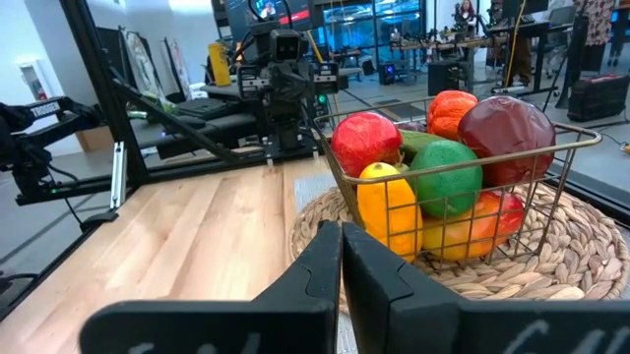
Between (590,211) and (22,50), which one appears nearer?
(590,211)

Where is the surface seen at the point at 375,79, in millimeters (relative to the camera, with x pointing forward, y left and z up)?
(5470, -1076, 1719)

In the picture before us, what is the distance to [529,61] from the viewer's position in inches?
153.11

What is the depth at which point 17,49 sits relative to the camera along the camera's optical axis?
3.62 meters

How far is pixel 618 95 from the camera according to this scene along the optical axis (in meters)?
3.12

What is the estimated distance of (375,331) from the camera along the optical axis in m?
0.07

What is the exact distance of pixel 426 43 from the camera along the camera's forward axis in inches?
183.07

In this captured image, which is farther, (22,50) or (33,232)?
(22,50)

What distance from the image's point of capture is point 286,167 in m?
0.71

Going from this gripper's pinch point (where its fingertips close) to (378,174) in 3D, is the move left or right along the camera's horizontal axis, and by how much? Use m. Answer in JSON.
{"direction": "right", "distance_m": 0.047}

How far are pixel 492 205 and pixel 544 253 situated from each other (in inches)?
3.40

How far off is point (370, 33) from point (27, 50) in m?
4.53

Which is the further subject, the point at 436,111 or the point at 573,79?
the point at 573,79

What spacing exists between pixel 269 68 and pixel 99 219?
0.41 meters

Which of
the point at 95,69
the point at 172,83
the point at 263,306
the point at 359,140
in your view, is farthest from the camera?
the point at 172,83

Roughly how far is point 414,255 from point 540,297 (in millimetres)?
109

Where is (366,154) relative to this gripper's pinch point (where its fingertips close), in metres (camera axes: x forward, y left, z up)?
(0.233, -0.047, 0.045)

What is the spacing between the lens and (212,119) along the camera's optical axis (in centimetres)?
99.9

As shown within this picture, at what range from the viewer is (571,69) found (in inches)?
139.15

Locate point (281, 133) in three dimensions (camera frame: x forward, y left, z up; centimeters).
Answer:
(73.3, 7.3, 10.5)

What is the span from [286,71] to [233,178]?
27.2cm

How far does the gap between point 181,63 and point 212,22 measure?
2.474ft

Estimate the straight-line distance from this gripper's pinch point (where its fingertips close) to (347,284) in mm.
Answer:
21

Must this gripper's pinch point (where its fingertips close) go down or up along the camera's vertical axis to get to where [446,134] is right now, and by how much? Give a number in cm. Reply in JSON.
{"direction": "up", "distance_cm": 7.5}

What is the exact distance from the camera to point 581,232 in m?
0.35

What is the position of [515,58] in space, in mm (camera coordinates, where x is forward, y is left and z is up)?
(3964, -2541, 1515)

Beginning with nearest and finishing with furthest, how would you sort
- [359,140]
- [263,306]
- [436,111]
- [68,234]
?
[263,306] < [359,140] < [436,111] < [68,234]
